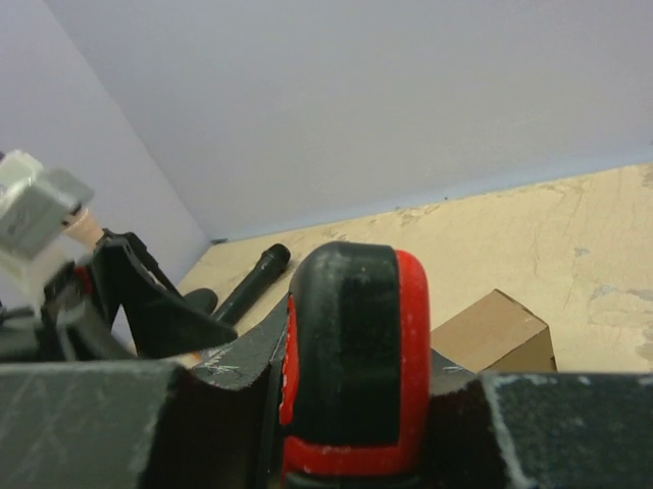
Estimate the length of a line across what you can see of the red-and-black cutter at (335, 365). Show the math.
True size ≈ 2.4 cm
Endpoints: (284, 365), (429, 365)
Size in pixels = 429 - 284 = 145 px
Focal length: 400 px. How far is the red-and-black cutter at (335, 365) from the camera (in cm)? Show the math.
Distance = focal length · true size / size in pixels = 400 · 2.4 / 145 = 6.6 cm
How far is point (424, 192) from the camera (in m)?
0.734
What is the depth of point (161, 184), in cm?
93.0
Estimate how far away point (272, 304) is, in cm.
66.3
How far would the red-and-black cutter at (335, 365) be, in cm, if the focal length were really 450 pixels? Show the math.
Distance = focal length · true size / size in pixels = 450 · 2.4 / 145 = 7.4 cm
